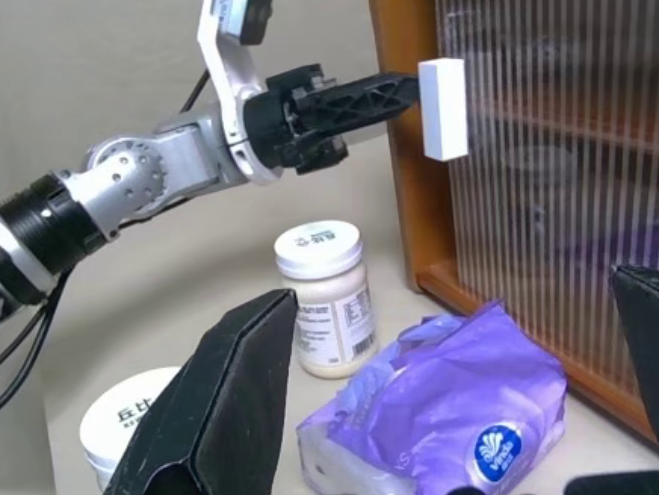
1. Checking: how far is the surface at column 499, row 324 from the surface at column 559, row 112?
10.5 cm
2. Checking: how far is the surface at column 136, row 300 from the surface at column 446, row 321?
28.4 cm
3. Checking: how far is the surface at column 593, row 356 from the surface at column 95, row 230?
29.4 cm
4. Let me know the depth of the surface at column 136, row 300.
48.6 cm
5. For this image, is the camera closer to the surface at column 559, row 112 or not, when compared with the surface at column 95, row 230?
Yes
